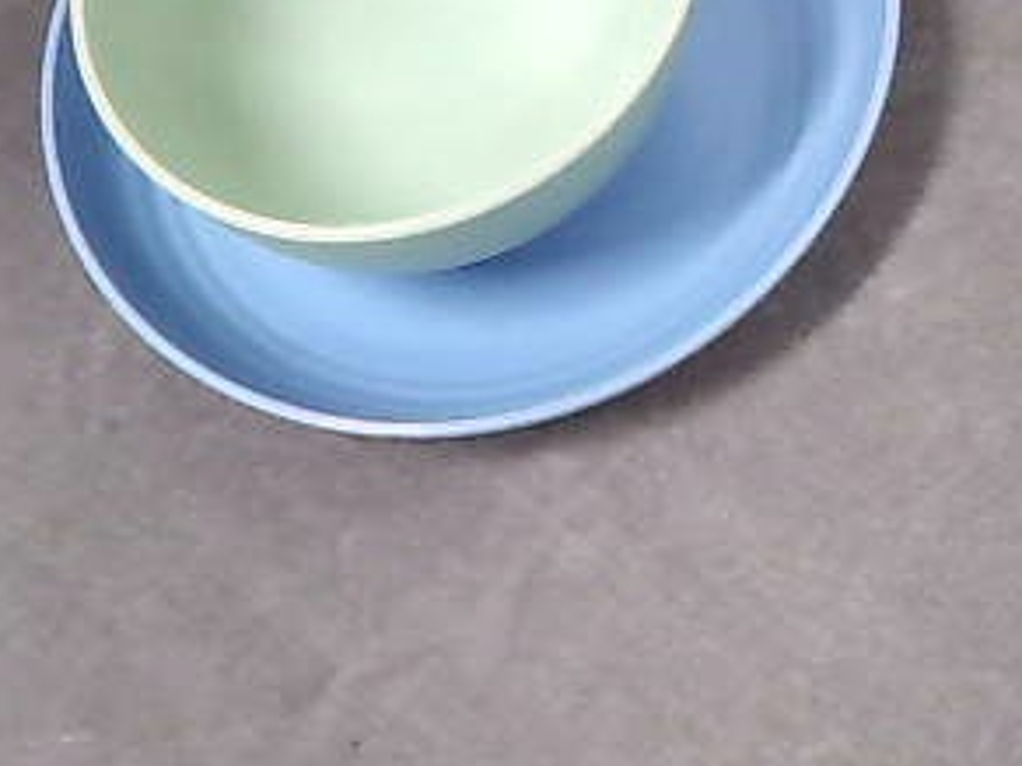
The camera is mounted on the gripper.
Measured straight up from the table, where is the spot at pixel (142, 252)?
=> 1.7 centimetres
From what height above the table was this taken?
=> 32.6 centimetres
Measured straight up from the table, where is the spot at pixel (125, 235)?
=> 1.9 centimetres
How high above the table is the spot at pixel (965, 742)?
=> 0.0 centimetres
